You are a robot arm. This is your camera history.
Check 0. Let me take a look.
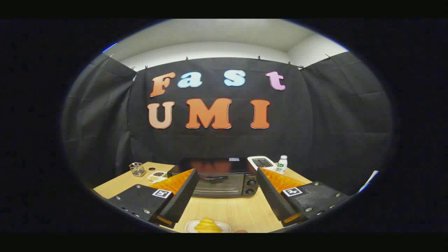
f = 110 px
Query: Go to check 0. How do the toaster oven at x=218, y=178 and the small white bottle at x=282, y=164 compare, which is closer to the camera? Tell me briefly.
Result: The toaster oven is closer to the camera.
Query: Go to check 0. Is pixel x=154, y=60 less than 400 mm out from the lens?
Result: No.
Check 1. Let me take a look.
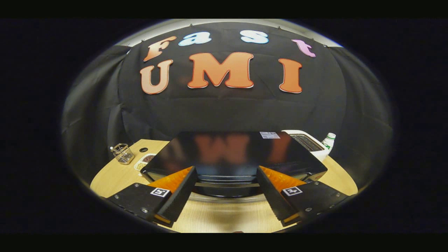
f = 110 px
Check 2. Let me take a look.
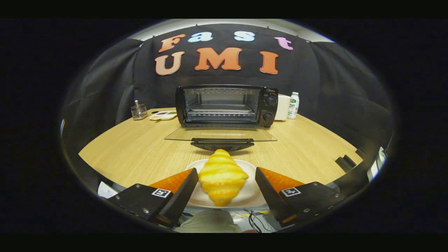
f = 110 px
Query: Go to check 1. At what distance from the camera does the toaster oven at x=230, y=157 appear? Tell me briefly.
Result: About 201 mm.
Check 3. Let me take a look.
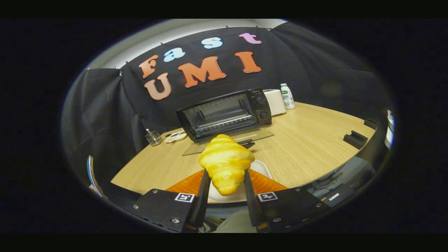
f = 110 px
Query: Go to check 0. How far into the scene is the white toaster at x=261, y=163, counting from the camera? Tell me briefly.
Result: Roughly 592 mm.
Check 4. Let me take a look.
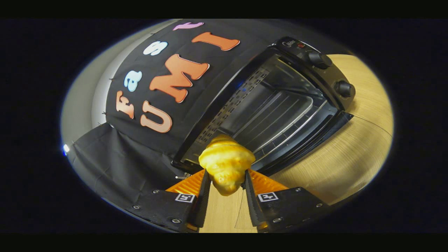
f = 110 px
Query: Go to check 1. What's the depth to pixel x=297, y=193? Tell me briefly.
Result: Roughly 60 mm from the viewpoint.
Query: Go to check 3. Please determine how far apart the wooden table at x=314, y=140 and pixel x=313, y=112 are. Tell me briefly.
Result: Roughly 289 mm.
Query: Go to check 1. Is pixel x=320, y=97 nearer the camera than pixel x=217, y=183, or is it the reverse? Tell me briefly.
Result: Pixel x=217, y=183 sits closer.
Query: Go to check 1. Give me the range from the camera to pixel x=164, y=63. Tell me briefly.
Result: It's about 528 mm away.
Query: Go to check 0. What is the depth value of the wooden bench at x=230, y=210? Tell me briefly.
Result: Somewhere near 342 mm.
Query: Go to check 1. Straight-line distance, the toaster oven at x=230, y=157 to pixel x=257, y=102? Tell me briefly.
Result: Looks like 489 mm.
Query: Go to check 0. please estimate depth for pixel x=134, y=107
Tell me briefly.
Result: 823 mm.
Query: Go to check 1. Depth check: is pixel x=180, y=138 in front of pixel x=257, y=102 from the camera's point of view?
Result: Yes.
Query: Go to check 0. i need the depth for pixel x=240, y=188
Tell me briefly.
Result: 407 mm.
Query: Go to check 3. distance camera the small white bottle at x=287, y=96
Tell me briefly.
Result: About 545 mm from the camera.
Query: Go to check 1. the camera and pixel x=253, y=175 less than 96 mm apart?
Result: No.
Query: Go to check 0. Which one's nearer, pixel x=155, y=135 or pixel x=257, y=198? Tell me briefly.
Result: That's pixel x=257, y=198.
